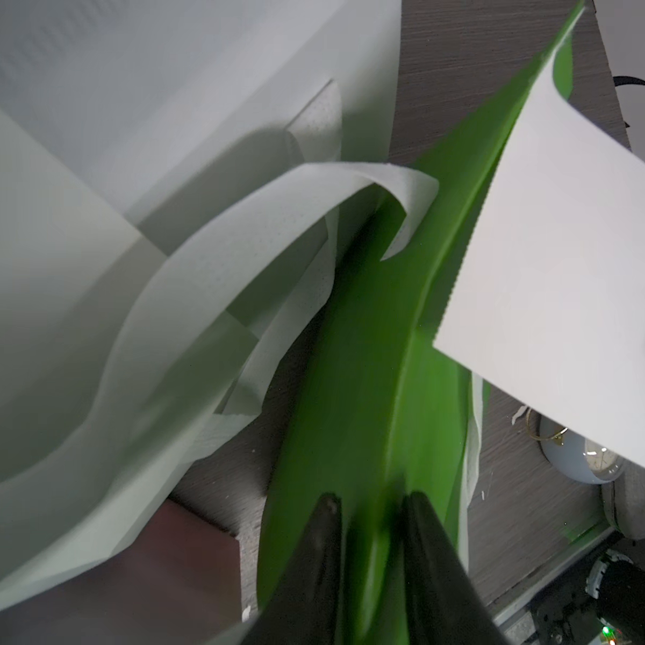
Could you tell me how far to the left or right the small round clock at pixel (577, 455) is from the fingers?
0.209 meters to the right
How far in the gripper's pointing direction does the small round clock at pixel (577, 455) lie beyond the fingertips?
~0.195 meters
